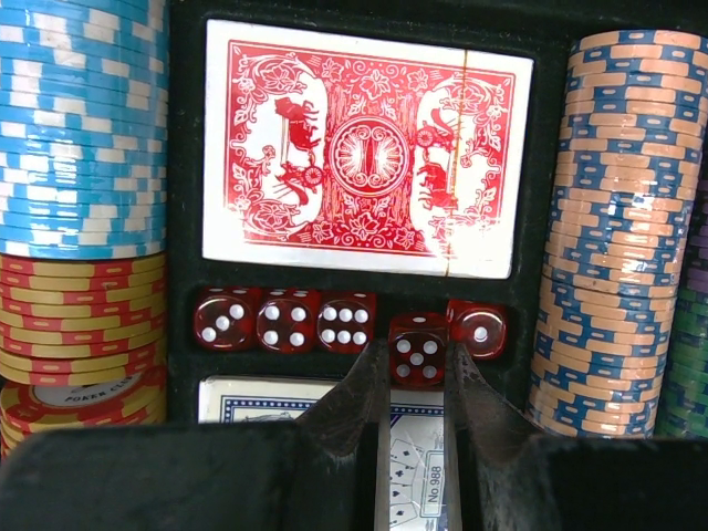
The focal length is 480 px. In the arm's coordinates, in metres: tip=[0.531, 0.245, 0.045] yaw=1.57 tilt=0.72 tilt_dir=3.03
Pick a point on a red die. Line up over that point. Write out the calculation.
Red die: pixel (418, 332)
Spot straight below the gripper: (419, 356)
Error right in the image ≈ -0.001 m
Error up in the image ≈ 0.008 m
Image right, in the arm's axes = (cos(yaw), sin(yaw)) = (cos(1.57), sin(1.57)) = (0.001, 1.000)
Image up, in the arm's axes = (-sin(yaw), cos(yaw)) = (-1.000, 0.001)
Move = error right · image right + error up · image up = -0.001 · (0.001, 1.000) + 0.008 · (-1.000, 0.001) = (-0.008, -0.001) m
Goal = tip + move = (0.531, 0.245) + (-0.008, -0.001) = (0.523, 0.244) m
Distance to move = √((-0.008)² + (-0.001)²) = 0.008 m
Lined up before moving (within 0.02 m)? 0.008 < 0.02, so yes
